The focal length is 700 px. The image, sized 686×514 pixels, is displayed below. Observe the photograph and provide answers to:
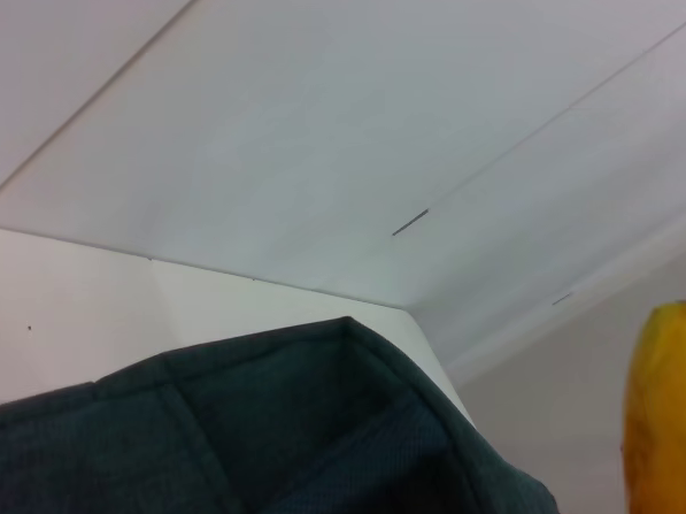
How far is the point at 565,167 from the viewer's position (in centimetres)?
70.2

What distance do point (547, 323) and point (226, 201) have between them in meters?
0.991

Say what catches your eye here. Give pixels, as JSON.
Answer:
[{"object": "banana", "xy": [670, 421]}]

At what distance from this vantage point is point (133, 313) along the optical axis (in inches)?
18.41

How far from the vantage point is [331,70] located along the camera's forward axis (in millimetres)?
408

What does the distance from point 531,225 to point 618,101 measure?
22.4cm

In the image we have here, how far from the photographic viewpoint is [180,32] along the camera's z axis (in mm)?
336

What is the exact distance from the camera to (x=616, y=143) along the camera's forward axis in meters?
0.703

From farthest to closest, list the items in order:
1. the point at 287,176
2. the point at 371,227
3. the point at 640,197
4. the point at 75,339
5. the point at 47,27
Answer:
the point at 640,197, the point at 371,227, the point at 287,176, the point at 75,339, the point at 47,27

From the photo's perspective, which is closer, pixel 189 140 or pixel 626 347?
pixel 189 140

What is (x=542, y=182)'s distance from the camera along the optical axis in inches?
27.98

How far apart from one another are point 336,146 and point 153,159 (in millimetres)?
129

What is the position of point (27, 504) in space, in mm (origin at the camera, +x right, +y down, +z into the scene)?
(-130, 102, 289)

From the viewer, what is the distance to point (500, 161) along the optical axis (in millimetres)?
622

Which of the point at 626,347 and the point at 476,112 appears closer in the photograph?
the point at 476,112

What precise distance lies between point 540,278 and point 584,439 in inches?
19.26

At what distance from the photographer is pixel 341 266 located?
682mm

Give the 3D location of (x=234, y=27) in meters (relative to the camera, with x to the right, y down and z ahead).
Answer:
(-0.053, -0.113, 0.347)
